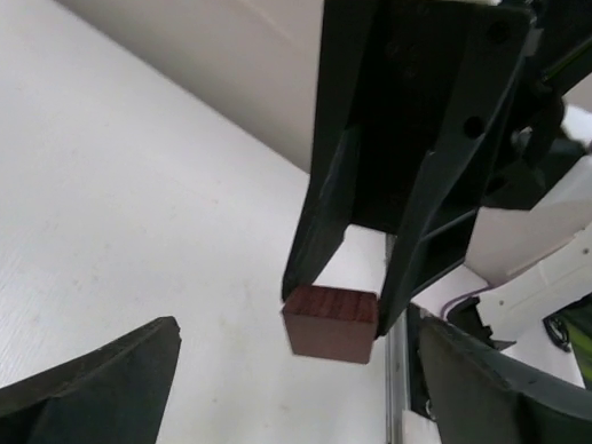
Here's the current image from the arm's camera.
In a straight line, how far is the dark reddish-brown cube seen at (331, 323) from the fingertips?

0.6 inches

